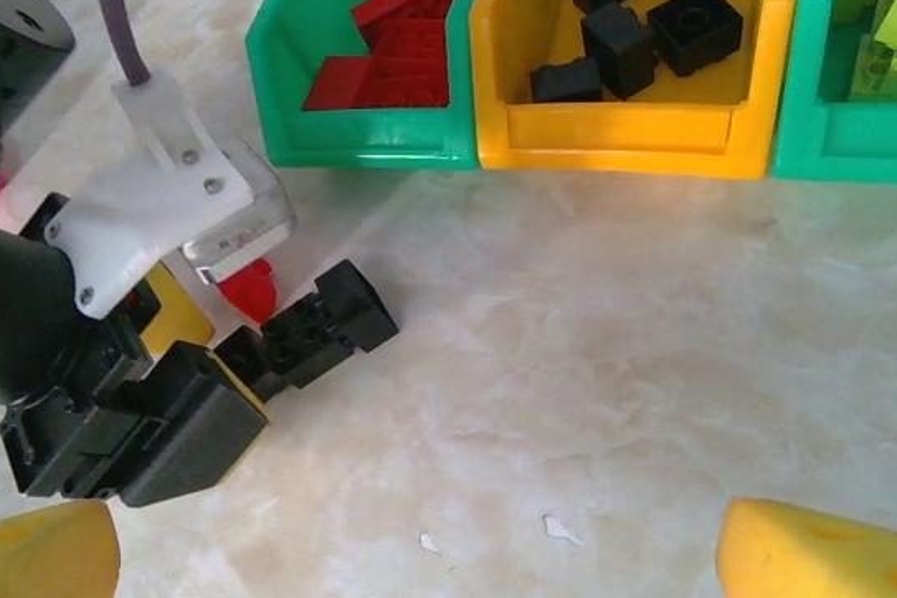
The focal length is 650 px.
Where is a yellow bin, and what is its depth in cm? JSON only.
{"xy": [706, 124], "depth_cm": 25.6}
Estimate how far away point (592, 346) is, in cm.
27.8
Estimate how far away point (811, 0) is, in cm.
22.3
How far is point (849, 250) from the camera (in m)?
0.259
